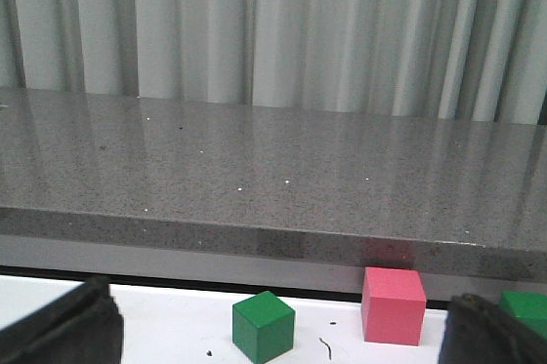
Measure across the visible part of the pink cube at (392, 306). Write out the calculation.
True span ≈ 8.2 cm
Opposite edges: (390, 343), (396, 269)
Span in pixels = √((396 − 390)² + (343 − 269)²) = 74 px
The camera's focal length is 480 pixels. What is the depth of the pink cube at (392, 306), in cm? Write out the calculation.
Depth = focal length × true span ÷ span in pixels = 480 × 8.2 ÷ 74 = 53.2 cm
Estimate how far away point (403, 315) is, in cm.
50.9
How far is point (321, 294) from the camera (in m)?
0.600
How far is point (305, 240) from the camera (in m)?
0.564
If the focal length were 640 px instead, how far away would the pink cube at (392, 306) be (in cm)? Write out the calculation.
Depth = focal length × true span ÷ span in pixels = 640 × 8.2 ÷ 74 = 70.9 cm
